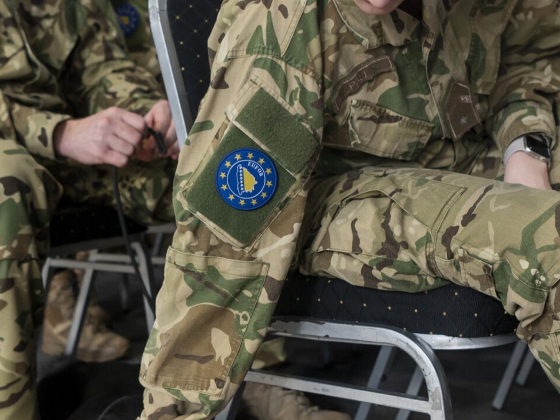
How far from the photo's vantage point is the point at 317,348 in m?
2.86

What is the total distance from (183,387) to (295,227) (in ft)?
0.85

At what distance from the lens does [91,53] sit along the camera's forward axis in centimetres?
219

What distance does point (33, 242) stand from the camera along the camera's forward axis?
1643 millimetres

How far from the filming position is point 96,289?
355cm

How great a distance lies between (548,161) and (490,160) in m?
0.12

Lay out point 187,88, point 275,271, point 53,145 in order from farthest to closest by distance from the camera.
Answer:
point 53,145
point 187,88
point 275,271

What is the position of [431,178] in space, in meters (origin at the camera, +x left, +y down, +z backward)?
(-0.20, -0.04, -1.28)

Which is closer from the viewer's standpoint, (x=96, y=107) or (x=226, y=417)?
(x=226, y=417)

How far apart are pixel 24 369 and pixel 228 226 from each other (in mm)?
650

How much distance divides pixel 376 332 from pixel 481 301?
6.0 inches

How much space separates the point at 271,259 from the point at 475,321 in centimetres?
28

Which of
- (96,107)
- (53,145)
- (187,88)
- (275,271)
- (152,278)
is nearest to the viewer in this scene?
(275,271)

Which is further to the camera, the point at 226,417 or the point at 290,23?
the point at 226,417

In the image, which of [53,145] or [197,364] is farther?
[53,145]

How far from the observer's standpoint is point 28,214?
1.63 meters

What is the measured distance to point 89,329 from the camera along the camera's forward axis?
2.84 m

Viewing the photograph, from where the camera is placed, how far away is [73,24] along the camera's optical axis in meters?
2.16

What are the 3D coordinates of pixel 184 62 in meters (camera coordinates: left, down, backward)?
(0.15, -0.23, -1.50)

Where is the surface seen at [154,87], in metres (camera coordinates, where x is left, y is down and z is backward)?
(0.28, -0.27, -2.13)

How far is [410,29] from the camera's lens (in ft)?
4.43

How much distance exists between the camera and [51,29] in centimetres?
211

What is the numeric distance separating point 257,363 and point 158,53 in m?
1.08
